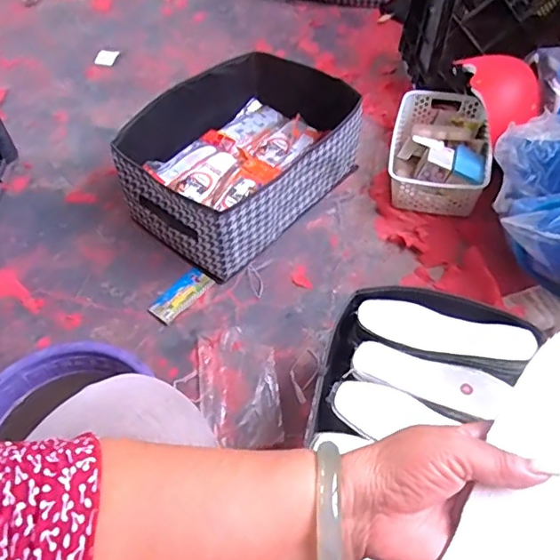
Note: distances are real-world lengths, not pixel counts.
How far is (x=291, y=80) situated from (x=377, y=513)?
1.07 meters

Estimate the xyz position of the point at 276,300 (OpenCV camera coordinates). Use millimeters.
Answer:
(-7, 37, 986)

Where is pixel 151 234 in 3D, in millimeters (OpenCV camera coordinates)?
(-256, -91, 1074)

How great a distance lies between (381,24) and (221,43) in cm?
46.0

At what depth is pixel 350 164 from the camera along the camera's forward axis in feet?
3.76

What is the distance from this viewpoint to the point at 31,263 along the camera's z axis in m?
1.06

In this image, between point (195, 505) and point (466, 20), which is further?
point (466, 20)

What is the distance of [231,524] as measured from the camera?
284mm

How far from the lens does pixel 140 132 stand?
1.03 meters

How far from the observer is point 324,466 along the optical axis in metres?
0.31

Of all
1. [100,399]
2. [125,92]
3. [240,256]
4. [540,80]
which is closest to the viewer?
[100,399]

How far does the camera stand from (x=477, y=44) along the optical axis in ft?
3.84

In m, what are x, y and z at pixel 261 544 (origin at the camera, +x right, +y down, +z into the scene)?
(-0.010, 0.140, 0.284)

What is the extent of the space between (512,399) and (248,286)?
2.338 ft

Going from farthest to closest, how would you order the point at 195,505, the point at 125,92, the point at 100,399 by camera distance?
the point at 125,92
the point at 100,399
the point at 195,505

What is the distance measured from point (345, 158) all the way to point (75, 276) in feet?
1.93

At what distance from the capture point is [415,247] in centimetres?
106.1

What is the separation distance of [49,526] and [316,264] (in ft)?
2.62

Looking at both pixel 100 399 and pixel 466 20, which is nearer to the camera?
pixel 100 399

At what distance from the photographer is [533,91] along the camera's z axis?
1.06 m

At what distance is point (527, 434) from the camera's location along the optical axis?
1.042 feet

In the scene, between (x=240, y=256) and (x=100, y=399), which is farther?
(x=240, y=256)

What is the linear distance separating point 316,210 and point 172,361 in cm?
42.8
